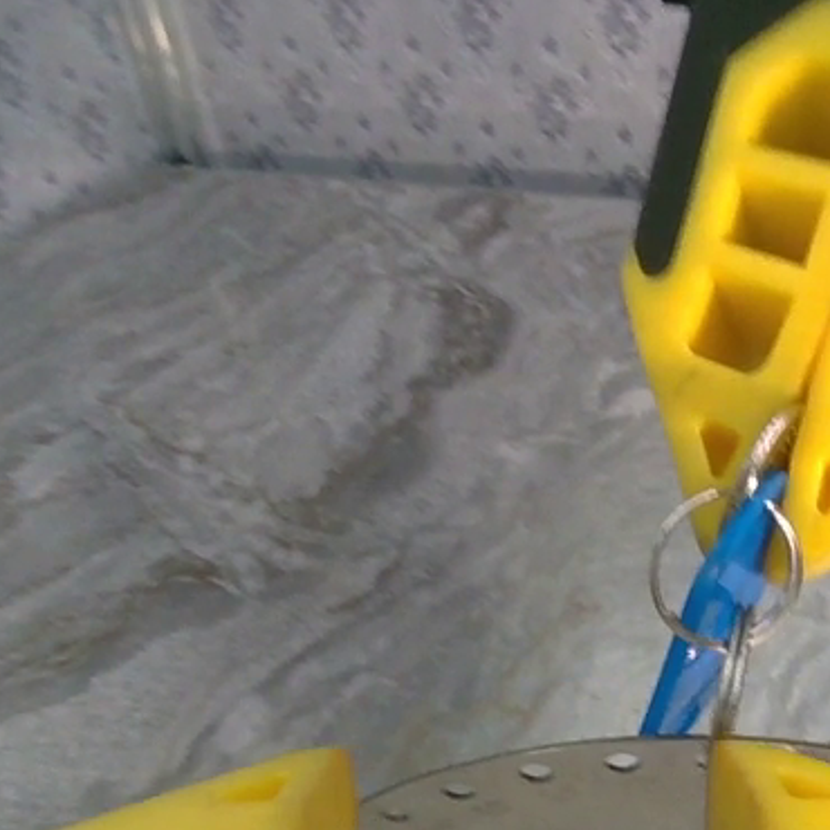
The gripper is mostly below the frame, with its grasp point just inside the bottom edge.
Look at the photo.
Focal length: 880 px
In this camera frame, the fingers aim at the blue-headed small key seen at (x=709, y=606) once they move up.
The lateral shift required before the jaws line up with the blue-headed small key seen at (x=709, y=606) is 0.02 m right.
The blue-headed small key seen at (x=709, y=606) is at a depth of 0.10 m.
